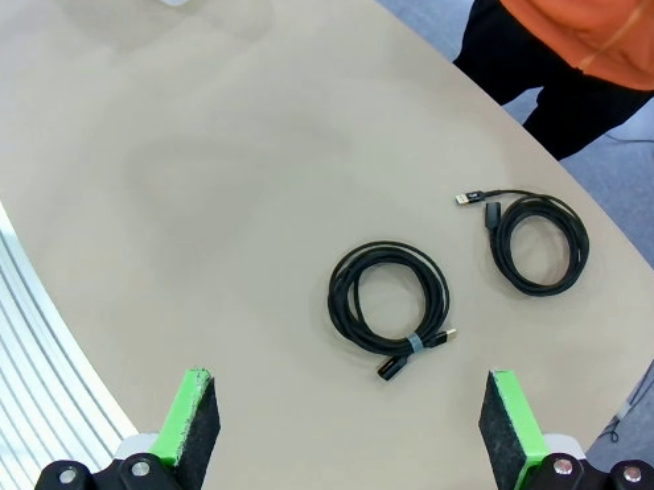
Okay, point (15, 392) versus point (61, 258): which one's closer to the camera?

Point (61, 258) is closer to the camera.

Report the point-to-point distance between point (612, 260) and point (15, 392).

They're about 87.7 cm apart.

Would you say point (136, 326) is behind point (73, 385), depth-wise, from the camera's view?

nope

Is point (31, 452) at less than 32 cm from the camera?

nope

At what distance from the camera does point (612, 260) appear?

It's roughly 53.6 cm from the lens.

